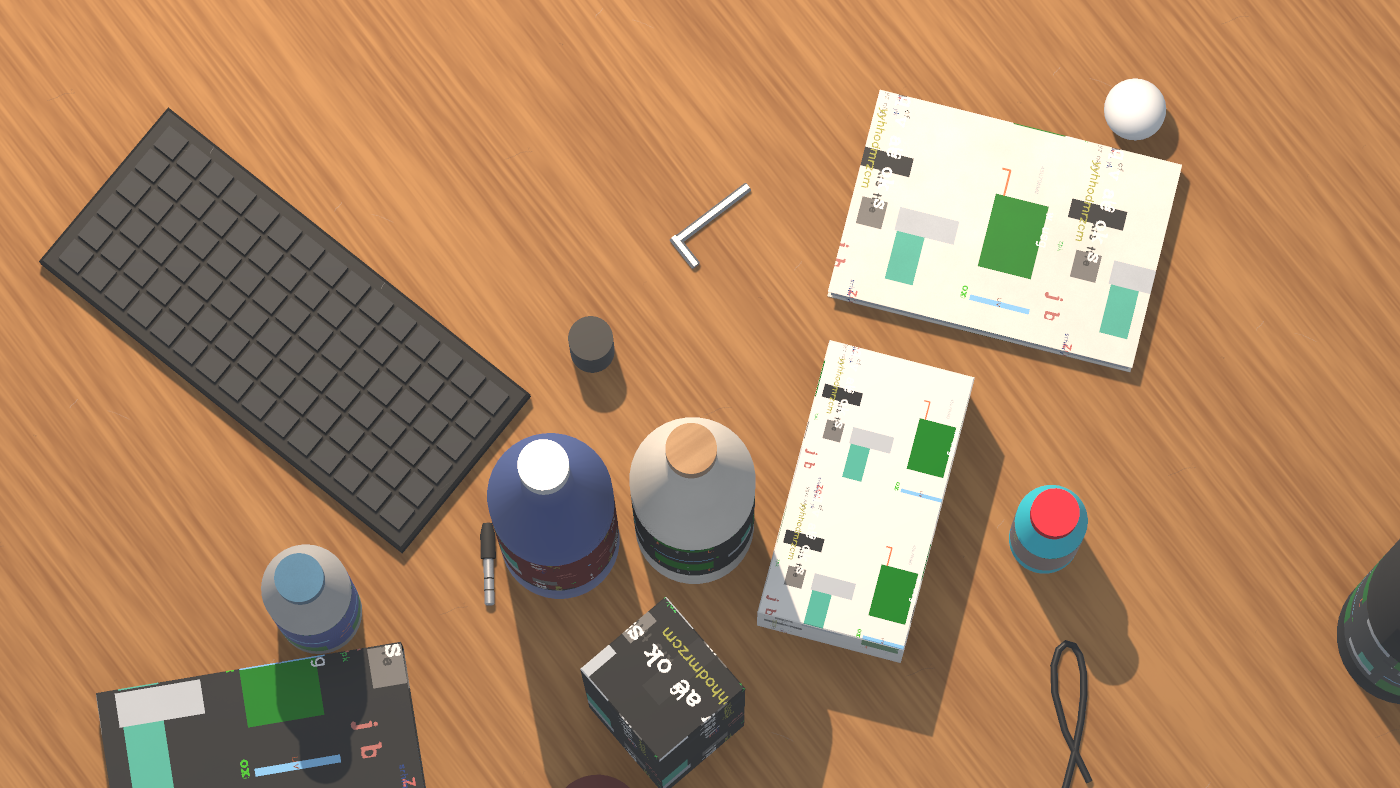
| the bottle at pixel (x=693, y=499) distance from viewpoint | 10 feet |
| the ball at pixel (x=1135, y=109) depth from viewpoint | 11 feet |
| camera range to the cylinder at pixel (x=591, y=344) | 10 feet |
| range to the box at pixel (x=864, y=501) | 10 feet |
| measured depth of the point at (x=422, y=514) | 11 feet |
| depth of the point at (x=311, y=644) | 10 feet |
